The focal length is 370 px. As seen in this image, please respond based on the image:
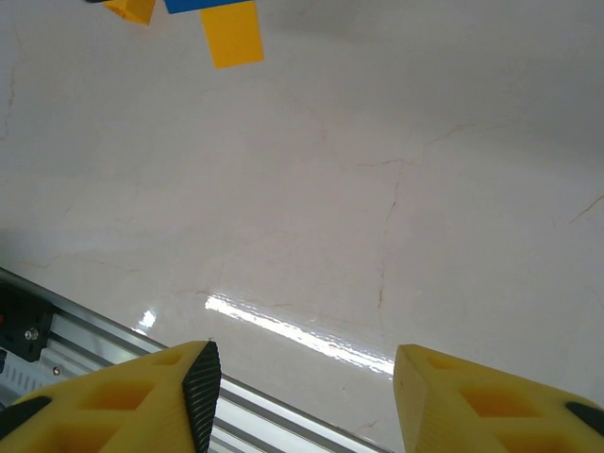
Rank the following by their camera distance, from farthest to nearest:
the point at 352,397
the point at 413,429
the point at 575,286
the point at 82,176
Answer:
1. the point at 82,176
2. the point at 352,397
3. the point at 575,286
4. the point at 413,429

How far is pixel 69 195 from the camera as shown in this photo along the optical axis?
0.409 m

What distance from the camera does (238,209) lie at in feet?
1.123

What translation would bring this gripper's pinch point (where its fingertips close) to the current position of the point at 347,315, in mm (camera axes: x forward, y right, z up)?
(216, 38, -41)

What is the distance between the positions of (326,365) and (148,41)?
1.175ft

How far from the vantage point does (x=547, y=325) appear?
10.40 inches

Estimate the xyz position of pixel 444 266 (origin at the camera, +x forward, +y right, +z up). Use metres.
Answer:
(0.286, 0.111, -0.031)

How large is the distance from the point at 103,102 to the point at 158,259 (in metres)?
0.180

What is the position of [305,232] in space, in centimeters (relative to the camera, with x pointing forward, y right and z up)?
(32.2, 0.4, -0.5)

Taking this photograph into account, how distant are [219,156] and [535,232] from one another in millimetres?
269

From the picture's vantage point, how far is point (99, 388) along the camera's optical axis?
0.225 feet

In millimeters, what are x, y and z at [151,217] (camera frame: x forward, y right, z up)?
(374, -150, 9)

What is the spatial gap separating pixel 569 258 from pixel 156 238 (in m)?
0.354

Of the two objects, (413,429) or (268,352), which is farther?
(268,352)

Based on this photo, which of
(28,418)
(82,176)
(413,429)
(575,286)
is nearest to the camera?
(28,418)

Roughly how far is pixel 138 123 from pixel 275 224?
184 mm

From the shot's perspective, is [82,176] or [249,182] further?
[82,176]

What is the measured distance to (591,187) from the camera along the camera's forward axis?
0.256 meters

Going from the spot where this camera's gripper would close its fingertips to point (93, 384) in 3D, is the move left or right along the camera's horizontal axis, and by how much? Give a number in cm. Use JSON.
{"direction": "left", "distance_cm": 4.0}

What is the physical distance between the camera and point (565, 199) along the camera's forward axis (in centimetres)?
26.0

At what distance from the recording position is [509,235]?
272 mm

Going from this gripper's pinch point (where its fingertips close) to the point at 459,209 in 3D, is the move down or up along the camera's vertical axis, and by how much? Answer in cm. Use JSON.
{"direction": "up", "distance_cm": 4.7}

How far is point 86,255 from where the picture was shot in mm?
402

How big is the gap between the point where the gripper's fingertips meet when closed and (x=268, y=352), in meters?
0.254

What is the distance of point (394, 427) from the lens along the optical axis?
0.298 m

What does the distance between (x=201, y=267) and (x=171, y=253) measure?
0.121ft
